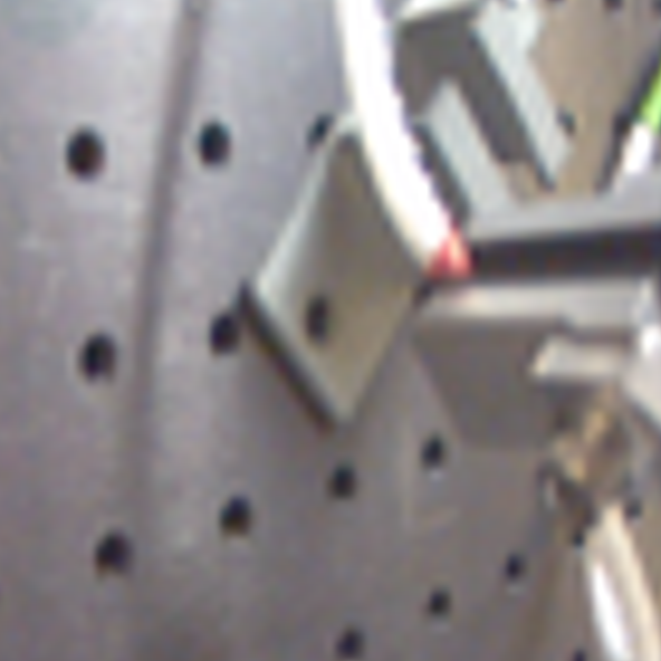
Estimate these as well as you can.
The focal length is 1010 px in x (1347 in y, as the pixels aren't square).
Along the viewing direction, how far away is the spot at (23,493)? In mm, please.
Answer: 146 mm
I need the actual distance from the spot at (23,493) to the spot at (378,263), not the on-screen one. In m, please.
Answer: 0.074 m
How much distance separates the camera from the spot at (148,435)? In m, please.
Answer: 0.160 m
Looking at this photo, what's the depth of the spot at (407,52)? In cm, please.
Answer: 18.9 cm
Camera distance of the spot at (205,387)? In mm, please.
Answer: 167 mm
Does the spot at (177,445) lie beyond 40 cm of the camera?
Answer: no
